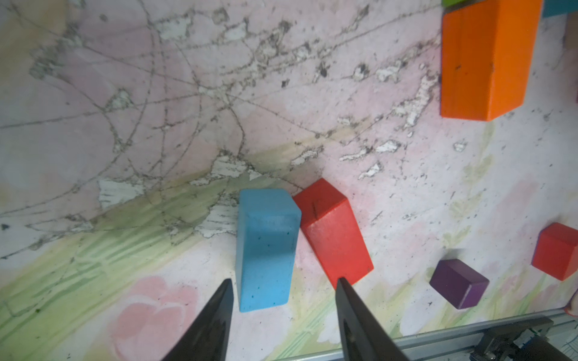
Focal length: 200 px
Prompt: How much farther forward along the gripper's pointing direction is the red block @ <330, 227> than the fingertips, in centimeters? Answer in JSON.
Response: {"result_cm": 2.4}

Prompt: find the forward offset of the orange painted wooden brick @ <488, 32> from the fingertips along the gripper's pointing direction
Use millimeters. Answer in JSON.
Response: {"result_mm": 63}

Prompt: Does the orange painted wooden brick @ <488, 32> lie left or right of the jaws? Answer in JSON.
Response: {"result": "right"}

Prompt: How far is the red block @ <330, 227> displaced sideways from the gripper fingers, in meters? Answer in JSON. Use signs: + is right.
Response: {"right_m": 0.024}

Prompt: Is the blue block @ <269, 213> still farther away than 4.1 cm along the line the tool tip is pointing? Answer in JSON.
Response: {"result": false}

